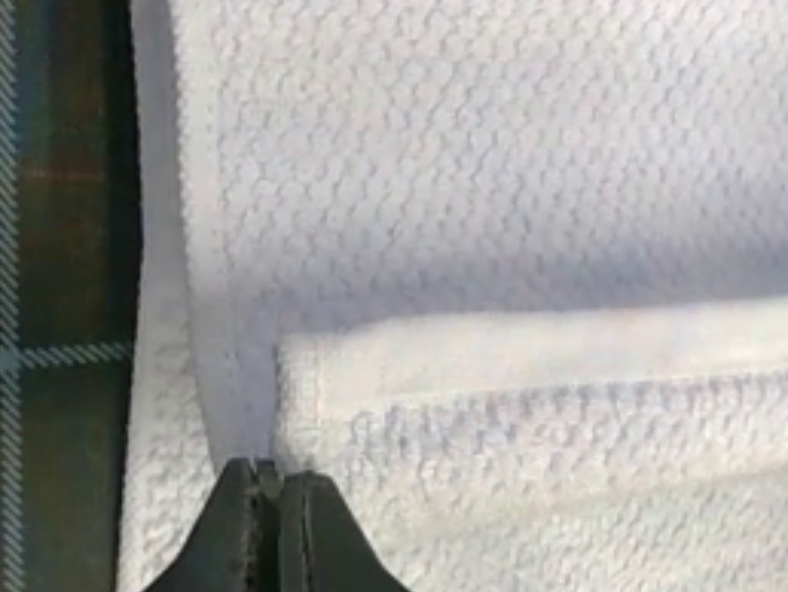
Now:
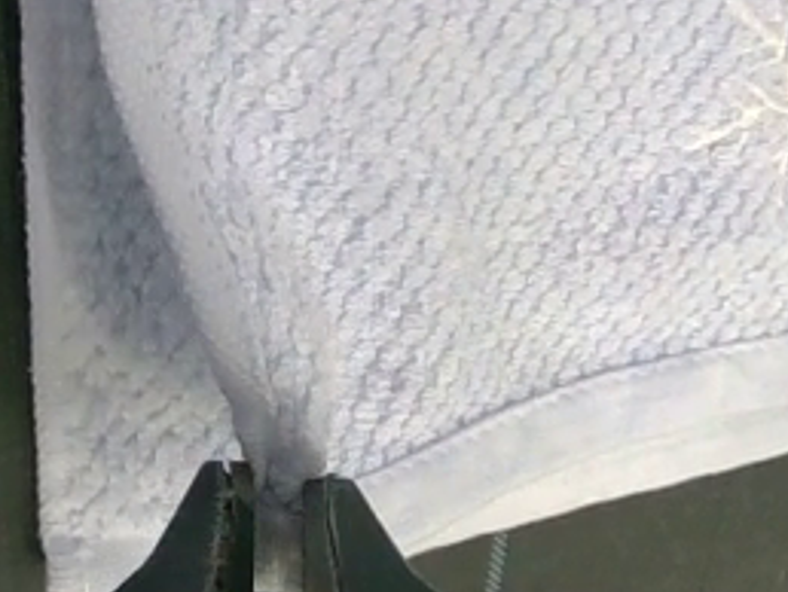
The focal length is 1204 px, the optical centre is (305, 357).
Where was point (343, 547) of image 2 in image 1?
on the gripper
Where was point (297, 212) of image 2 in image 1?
hidden
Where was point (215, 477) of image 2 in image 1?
on the gripper
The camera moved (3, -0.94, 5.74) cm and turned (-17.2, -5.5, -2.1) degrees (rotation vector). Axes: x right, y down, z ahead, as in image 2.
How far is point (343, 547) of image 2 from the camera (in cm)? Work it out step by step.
Match in image 1: it moves with the camera, so can't triangulate
Estimated depth: about 11.4 cm
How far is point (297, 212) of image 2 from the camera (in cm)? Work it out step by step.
Match in image 1: hidden, so can't triangulate
Estimated depth: about 16.1 cm
